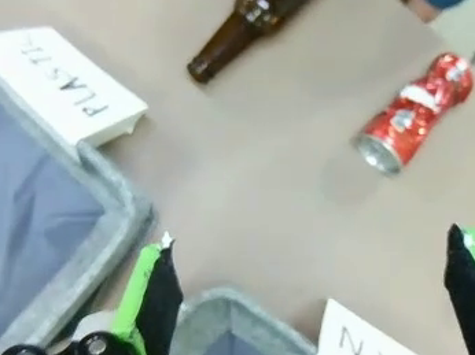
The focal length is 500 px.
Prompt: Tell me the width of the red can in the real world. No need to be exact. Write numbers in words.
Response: five centimetres

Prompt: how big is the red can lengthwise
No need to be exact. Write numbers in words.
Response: fourteen centimetres

